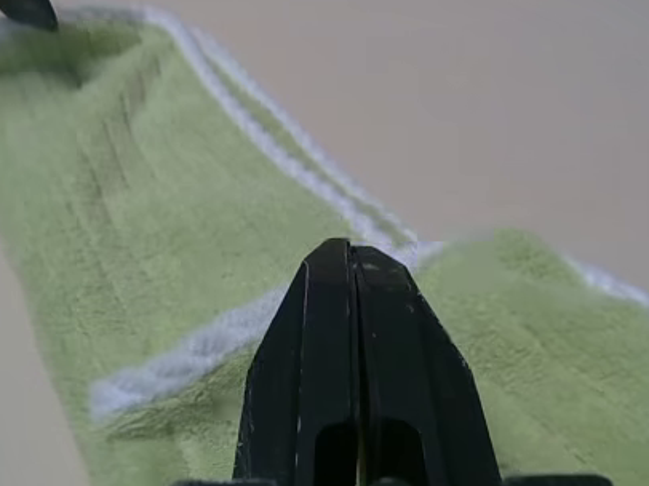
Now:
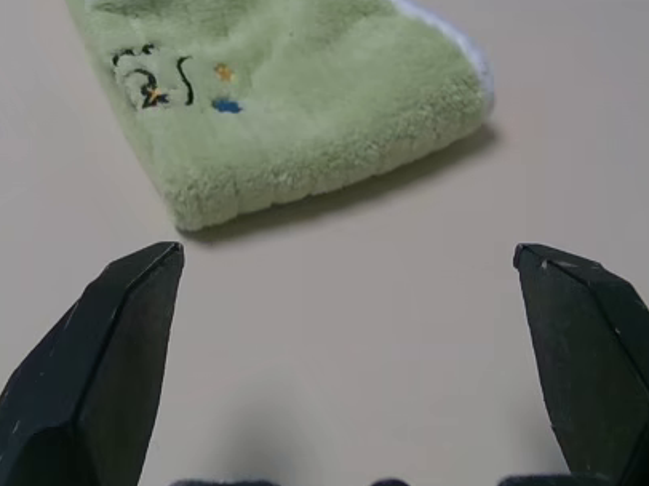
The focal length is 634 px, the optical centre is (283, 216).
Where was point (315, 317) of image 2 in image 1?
out of view
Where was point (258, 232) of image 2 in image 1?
out of view
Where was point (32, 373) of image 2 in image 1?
on the gripper
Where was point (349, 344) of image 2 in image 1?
out of view
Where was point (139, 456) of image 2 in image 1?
on the gripper
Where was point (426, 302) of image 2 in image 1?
out of view
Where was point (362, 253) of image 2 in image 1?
out of view
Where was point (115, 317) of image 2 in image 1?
on the gripper
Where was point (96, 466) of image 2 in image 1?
on the gripper
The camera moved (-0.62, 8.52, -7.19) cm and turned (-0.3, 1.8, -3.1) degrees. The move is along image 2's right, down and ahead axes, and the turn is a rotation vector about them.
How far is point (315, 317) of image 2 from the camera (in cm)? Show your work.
Same point in image 1: out of view, so can't triangulate
Estimated depth ≈ 17.8 cm
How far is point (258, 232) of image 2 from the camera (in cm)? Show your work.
Same point in image 1: out of view, so can't triangulate
Estimated depth ≈ 20.0 cm
